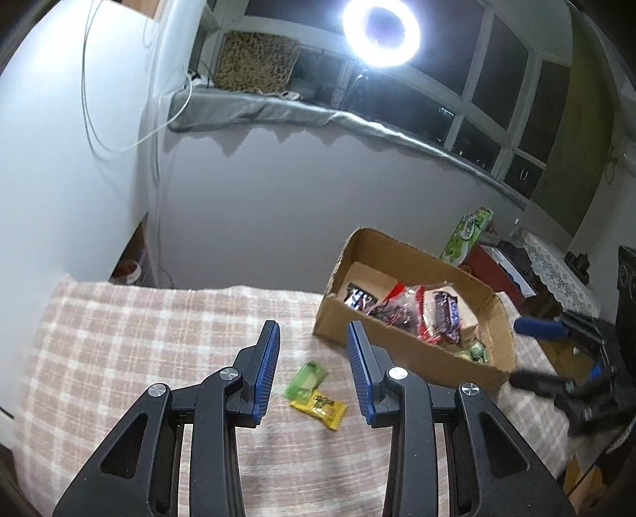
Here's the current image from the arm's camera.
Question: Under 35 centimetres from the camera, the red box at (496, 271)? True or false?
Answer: False

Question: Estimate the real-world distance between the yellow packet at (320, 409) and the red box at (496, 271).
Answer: 84.3 centimetres

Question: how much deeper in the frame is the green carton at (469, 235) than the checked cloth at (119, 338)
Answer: 64.6 centimetres

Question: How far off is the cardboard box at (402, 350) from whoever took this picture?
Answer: 22.1 centimetres

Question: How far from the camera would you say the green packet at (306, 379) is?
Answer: 20.9 centimetres

